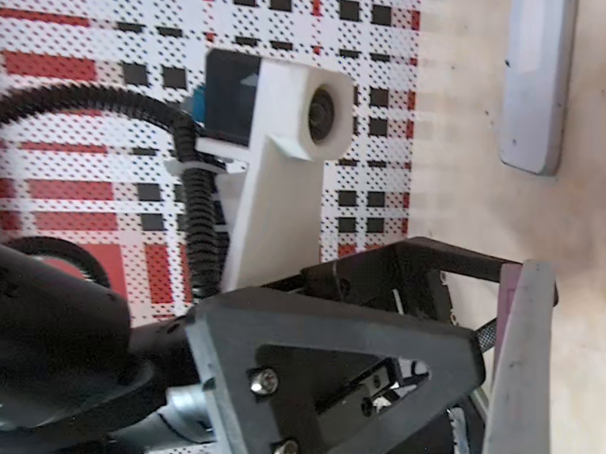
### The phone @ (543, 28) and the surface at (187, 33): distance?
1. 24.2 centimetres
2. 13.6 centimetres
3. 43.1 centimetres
3

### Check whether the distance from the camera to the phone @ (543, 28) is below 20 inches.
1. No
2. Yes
2

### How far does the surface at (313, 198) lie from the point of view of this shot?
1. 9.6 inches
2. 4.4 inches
1

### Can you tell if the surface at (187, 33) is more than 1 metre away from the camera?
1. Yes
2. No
2

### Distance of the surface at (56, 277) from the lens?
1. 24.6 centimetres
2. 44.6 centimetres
1

